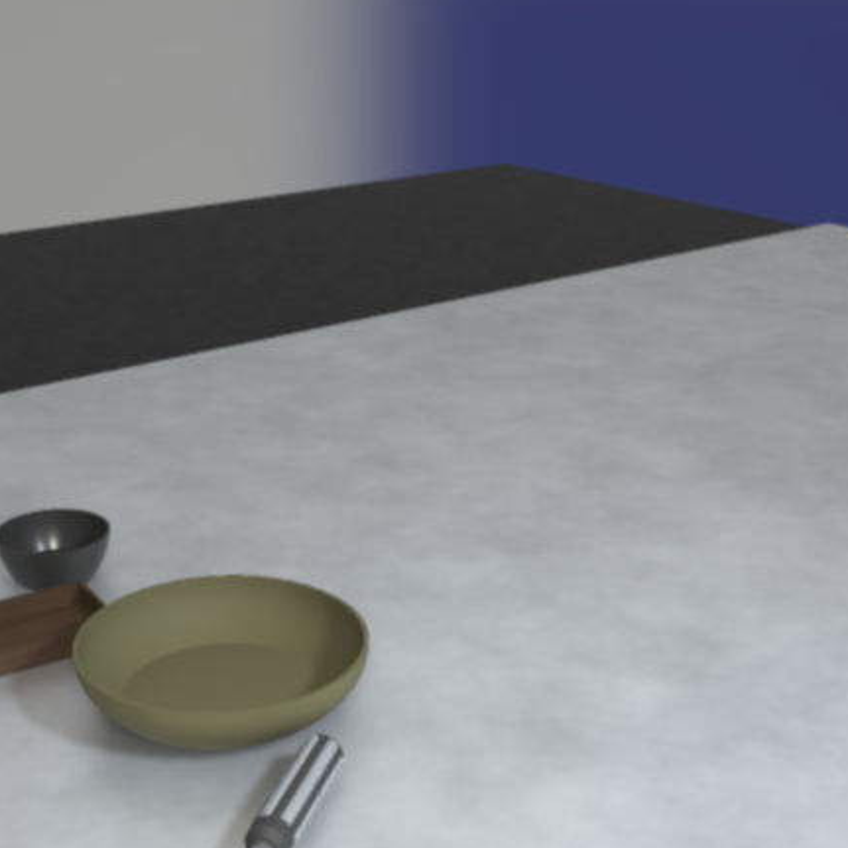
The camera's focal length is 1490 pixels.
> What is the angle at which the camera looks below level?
about 20 deg
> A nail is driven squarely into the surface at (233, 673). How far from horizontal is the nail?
about 90 deg
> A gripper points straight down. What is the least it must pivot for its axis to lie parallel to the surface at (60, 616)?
about 88 deg
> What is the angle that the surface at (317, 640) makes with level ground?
about 46 deg
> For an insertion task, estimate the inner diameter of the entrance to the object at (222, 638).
about 13.0 centimeters
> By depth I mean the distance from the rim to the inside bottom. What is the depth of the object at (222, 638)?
about 2.8 centimeters
